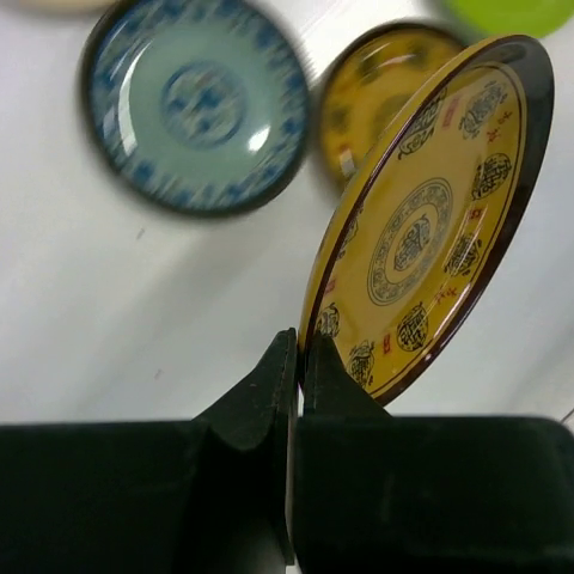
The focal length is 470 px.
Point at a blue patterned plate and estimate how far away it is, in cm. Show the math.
Pixel: (196, 96)
Edge pixels: (84, 107), (309, 107)
Apparent span = 309 − 84 = 225 px
True span ≈ 14.6 cm
Depth = focal length × true span / apparent span = 470 × 14.6 / 225 = 30.5 cm
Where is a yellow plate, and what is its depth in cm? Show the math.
Pixel: (377, 74)
Edge pixels: (319, 147), (425, 23)
Apparent span = √((425 − 319)² + (147 − 23)²) = 163 px
True span ≈ 12.0 cm
Depth = focal length × true span / apparent span = 470 × 12.0 / 163 = 34.6 cm
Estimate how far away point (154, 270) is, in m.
0.33
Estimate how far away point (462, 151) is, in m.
0.18
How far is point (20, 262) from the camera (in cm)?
31.1
